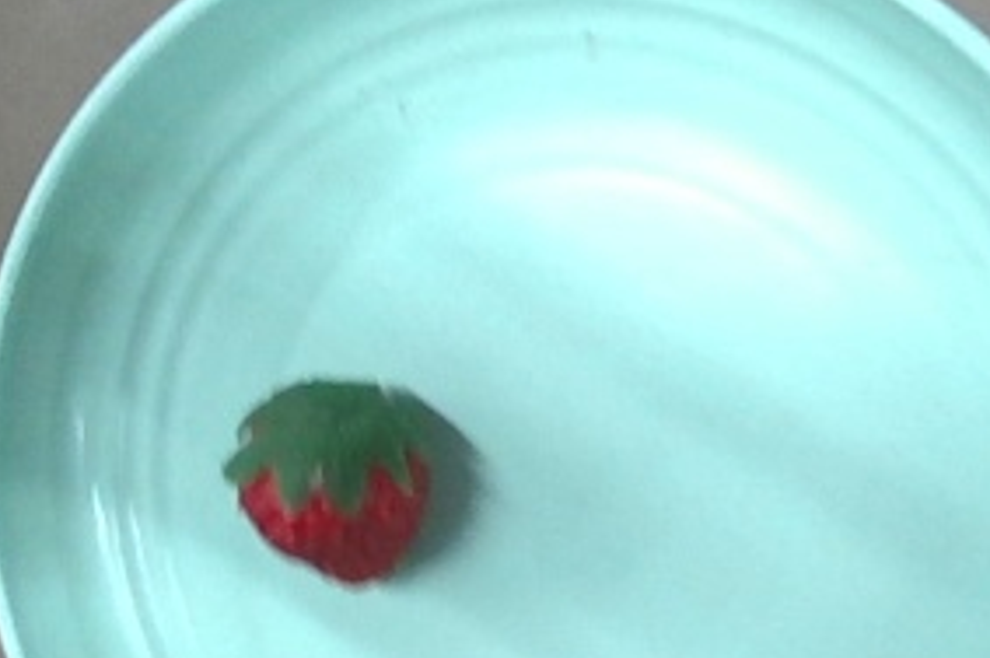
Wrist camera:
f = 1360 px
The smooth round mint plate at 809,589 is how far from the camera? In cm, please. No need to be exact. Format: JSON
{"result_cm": 22}
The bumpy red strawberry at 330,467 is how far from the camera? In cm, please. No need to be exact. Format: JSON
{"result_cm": 21}
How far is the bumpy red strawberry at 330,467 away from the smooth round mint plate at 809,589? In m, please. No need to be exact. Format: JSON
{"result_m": 0.08}
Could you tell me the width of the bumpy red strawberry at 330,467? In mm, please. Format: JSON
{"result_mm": 30}
